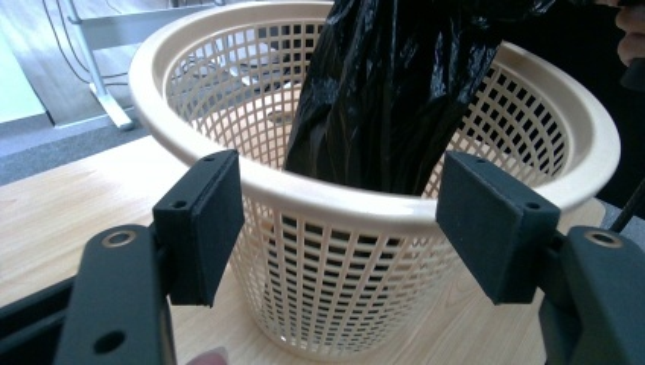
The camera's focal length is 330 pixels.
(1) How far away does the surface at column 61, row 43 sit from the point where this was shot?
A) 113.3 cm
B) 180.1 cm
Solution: B
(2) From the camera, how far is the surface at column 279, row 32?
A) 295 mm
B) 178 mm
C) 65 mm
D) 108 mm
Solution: A
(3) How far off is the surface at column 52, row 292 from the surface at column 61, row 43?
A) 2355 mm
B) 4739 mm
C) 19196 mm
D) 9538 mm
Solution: A
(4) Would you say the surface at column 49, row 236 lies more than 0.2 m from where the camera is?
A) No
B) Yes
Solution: B
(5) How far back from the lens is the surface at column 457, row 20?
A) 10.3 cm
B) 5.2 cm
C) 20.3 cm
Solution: C
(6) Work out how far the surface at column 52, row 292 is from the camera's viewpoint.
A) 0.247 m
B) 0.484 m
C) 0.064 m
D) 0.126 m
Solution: C
